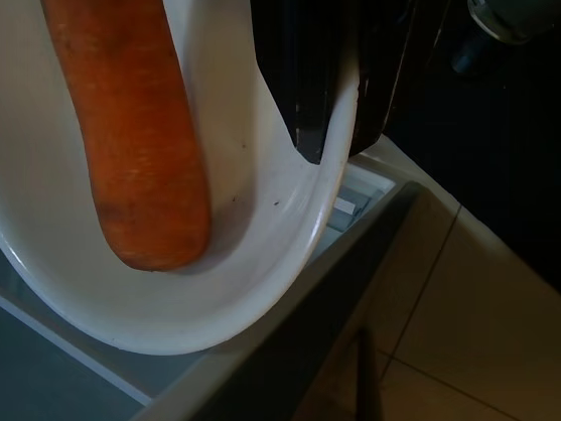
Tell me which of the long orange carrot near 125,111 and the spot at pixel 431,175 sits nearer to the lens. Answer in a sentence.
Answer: Checking the long orange carrot near 125,111 against the spot at pixel 431,175, the one with less depth is the long orange carrot near 125,111.
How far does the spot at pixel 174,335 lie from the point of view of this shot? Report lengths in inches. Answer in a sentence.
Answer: Looking through the camera, the spot at pixel 174,335 is about 4.2 in away.
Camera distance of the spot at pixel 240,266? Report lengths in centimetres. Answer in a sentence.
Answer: The range from the camera to the spot at pixel 240,266 is 12.2 cm.
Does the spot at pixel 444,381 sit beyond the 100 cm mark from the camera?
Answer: No.
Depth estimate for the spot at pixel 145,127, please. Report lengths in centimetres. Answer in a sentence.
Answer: The spot at pixel 145,127 is at a depth of 11.6 cm.
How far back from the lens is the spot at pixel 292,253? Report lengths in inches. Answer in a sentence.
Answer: The camera is separated from the spot at pixel 292,253 by 3.2 in.
